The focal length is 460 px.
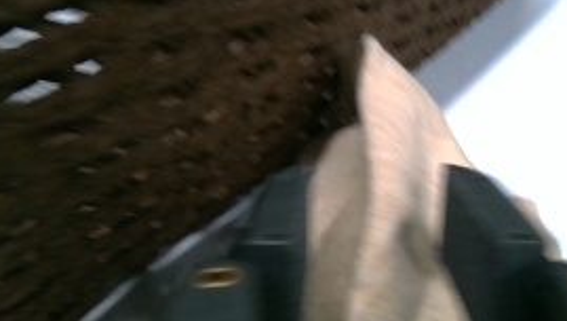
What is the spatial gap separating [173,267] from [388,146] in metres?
0.09

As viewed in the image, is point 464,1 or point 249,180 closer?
point 249,180

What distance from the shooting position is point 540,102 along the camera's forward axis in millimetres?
234

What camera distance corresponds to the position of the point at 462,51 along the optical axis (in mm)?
261

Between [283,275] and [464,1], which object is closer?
[283,275]

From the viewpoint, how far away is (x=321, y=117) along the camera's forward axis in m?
0.20

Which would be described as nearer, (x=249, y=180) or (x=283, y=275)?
(x=283, y=275)

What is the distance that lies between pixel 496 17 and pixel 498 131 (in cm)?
10.5

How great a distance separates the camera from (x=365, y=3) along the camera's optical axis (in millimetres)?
173

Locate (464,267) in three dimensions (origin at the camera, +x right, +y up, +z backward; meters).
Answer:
(0.035, -0.020, -0.084)

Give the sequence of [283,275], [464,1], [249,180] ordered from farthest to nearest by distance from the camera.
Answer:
[464,1]
[249,180]
[283,275]

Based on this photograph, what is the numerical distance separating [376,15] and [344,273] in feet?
0.37

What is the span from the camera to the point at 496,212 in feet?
0.26

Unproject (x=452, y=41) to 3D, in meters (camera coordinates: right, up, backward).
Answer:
(0.101, 0.071, -0.267)

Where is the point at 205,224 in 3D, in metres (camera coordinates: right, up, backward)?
(-0.030, -0.025, -0.180)

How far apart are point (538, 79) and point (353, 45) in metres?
0.13

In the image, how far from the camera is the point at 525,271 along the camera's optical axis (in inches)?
2.75

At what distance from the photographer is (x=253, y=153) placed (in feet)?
0.58

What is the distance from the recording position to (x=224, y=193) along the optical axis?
0.582 ft

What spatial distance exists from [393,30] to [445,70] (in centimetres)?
6.3

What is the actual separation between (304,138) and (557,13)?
0.21 meters

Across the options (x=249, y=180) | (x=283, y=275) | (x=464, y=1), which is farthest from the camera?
(x=464, y=1)

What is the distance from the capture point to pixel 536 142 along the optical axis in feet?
0.71
